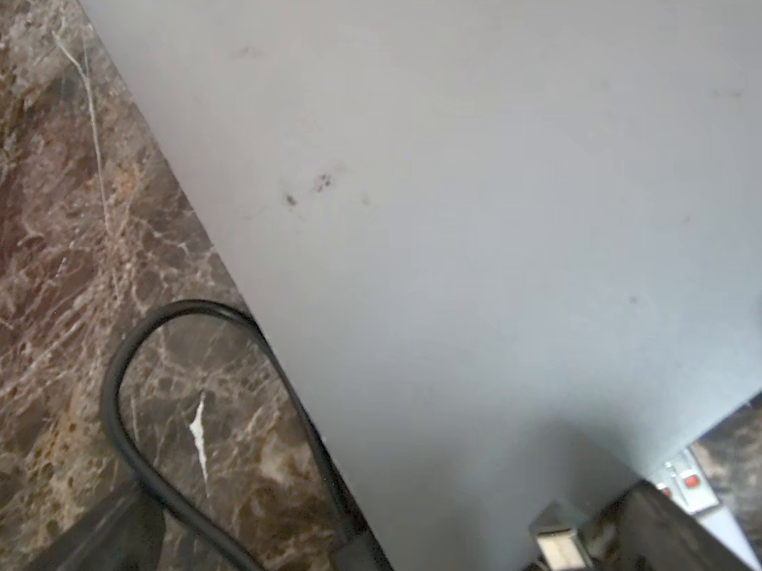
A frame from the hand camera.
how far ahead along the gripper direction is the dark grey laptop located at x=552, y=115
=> about 40 mm
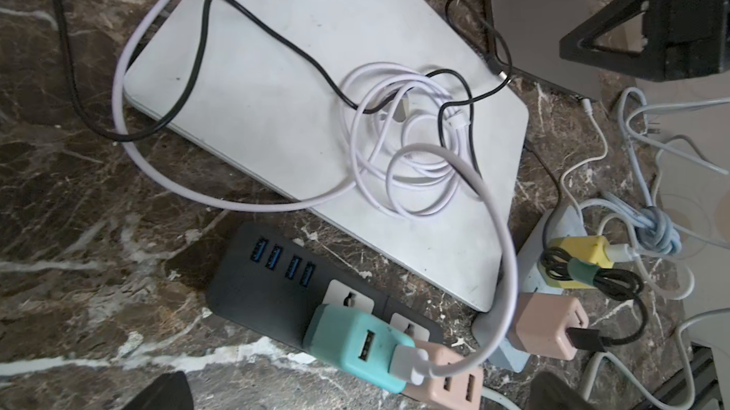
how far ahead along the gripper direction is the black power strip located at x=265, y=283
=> about 85 mm
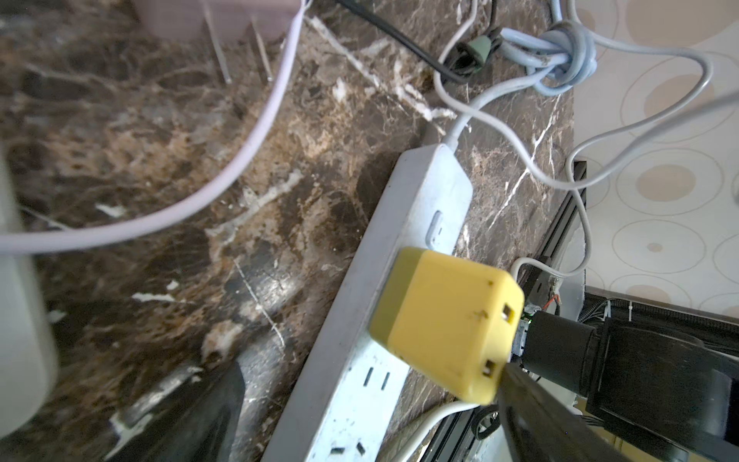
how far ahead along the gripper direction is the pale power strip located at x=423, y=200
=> about 55 mm
